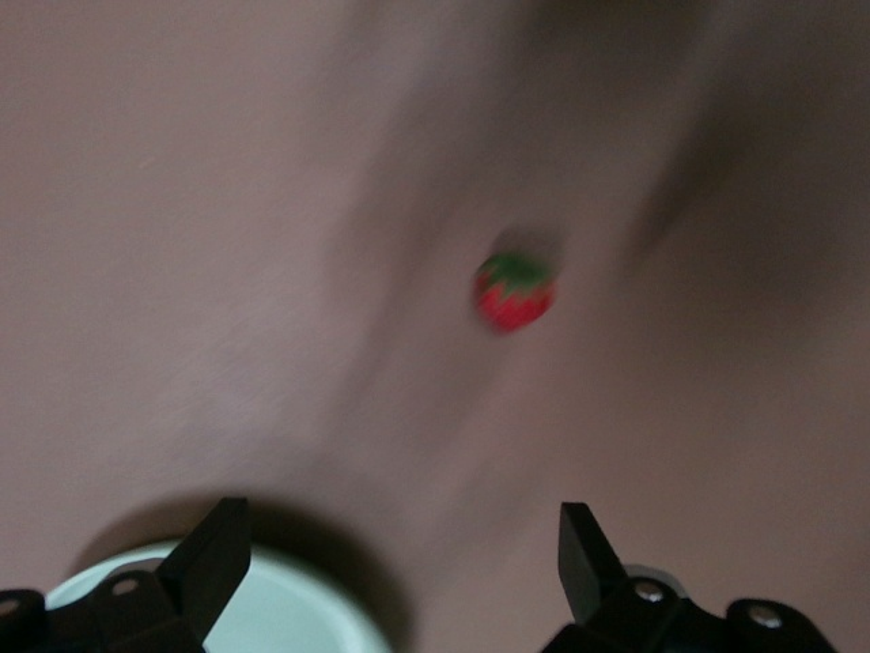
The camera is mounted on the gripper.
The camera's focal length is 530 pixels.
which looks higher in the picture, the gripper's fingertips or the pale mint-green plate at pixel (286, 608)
In the picture, the gripper's fingertips appear higher than the pale mint-green plate at pixel (286, 608).

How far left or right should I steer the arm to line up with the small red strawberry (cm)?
Looks like 4 cm right.

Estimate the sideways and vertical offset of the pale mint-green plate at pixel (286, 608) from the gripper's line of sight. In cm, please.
That's 7 cm left and 10 cm down.

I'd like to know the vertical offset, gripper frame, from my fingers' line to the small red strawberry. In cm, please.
A correction of 8 cm up.

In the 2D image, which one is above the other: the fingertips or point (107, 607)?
In the 2D image, the fingertips are above point (107, 607).

